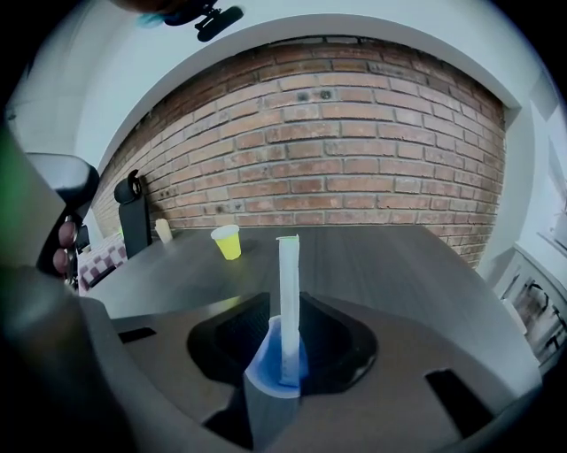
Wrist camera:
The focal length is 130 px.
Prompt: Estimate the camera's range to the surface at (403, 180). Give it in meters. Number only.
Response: 0.34

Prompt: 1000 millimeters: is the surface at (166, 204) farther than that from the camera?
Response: No.

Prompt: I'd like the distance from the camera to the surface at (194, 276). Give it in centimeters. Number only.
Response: 29

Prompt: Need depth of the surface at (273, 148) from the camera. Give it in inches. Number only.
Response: 15

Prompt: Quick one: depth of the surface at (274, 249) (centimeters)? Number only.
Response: 37

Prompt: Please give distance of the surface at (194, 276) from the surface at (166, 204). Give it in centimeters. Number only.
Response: 55

